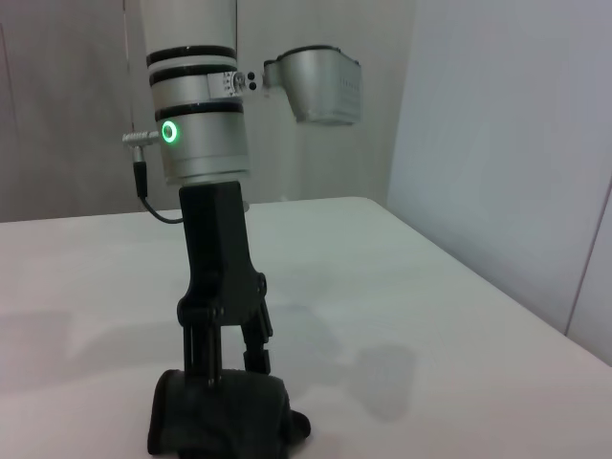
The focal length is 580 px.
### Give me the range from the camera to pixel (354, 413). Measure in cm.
44.6 centimetres

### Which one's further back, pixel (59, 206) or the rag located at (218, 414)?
pixel (59, 206)

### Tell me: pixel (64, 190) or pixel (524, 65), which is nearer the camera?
pixel (524, 65)

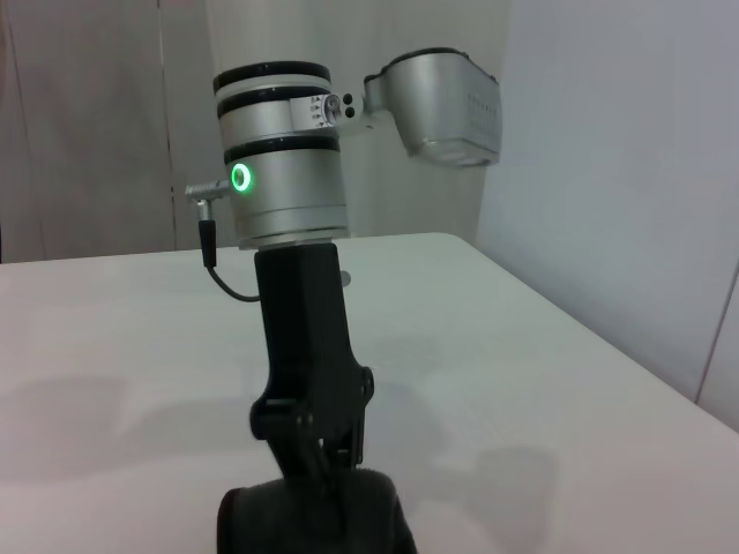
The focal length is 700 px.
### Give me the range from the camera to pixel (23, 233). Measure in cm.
171.3 centimetres

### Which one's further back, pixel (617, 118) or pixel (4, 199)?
pixel (4, 199)

